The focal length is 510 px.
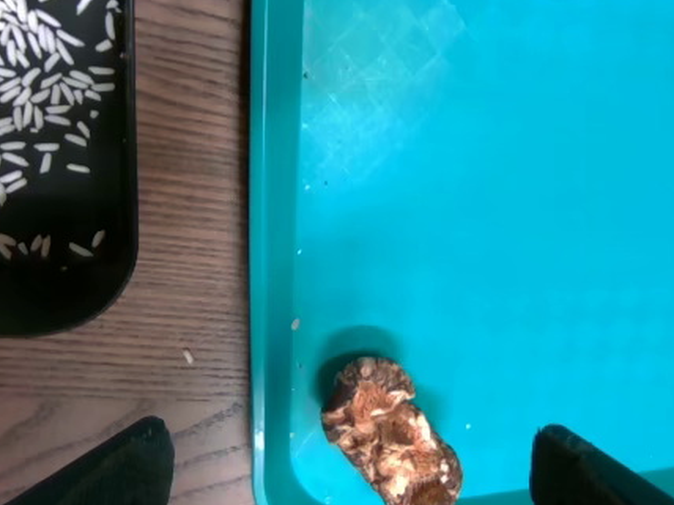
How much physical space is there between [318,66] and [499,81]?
0.066m

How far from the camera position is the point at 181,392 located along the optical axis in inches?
7.25

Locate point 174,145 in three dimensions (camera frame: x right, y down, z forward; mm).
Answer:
(-51, -34, 164)

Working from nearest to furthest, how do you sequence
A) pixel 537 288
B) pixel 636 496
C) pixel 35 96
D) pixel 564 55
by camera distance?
pixel 636 496
pixel 35 96
pixel 564 55
pixel 537 288

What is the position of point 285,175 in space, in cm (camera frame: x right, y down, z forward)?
(-1.7, -2.5, 17.1)

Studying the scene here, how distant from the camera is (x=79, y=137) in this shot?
0.516 ft

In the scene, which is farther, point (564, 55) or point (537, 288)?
point (537, 288)

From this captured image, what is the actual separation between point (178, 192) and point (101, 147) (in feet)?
0.085

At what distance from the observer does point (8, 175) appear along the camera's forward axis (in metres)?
0.155

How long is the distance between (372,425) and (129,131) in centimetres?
12.5

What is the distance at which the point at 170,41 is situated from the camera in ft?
0.517

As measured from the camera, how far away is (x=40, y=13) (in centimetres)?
14.8

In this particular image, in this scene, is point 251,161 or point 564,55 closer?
point 251,161

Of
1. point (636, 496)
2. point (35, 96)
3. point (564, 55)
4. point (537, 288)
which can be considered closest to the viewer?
point (636, 496)

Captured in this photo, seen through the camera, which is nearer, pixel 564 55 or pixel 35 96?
pixel 35 96

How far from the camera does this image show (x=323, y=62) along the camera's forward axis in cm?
16.8

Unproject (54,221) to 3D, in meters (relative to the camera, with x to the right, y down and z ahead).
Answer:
(-0.087, -0.010, 0.161)

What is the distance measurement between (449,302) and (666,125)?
0.115 metres

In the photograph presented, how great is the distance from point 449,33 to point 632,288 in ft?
0.443

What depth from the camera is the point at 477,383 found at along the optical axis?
211 millimetres

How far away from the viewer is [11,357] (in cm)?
16.8

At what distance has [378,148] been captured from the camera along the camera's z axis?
179mm

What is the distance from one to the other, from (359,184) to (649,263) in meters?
0.136
